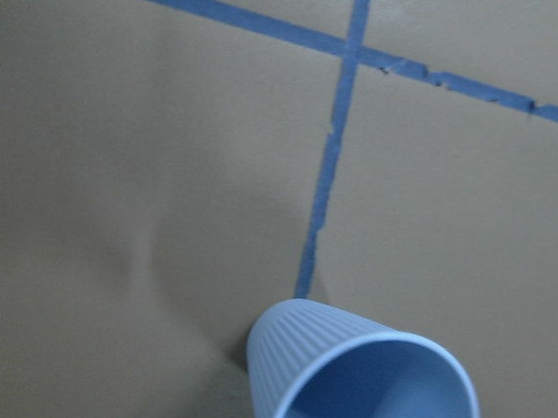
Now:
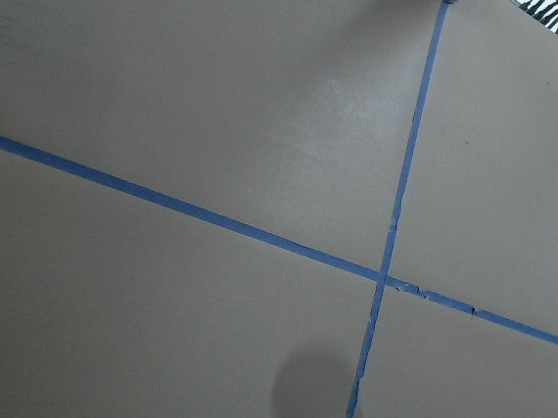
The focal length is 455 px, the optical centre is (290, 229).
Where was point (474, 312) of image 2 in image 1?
[533, 109]
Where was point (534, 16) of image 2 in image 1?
out of view
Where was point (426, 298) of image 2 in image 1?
[441, 85]
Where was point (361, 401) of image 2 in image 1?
[324, 267]
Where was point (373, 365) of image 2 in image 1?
[342, 207]
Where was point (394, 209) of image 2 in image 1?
out of view
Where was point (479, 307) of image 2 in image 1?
[543, 101]
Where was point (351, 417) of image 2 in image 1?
[305, 293]
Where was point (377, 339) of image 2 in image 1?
[347, 162]
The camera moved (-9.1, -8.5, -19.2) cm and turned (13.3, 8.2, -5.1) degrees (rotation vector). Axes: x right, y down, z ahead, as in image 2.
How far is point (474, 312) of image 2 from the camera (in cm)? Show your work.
In image 1: (533, 109)
Lens distortion: small
With the camera's turn undone = (533, 109) rotated by (-13.3, -8.2, 5.1) degrees = (454, 238)
Disparity in y = 238 - 312 = -74 px
Pixels from centre = 238 - 229 = 9 px
Depth = (focal length * move down - pixels from centre * move ahead) / disparity = (455 * (-8.5) - 9 * (-19.2)) / (-74) = (-3867.5 - (-172.8)) / (-74) = -3694.7 / (-74) = 49.9 cm
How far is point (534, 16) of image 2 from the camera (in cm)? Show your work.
In image 1: out of view, so can't triangulate
Depth by eye ≈ 61.7 cm
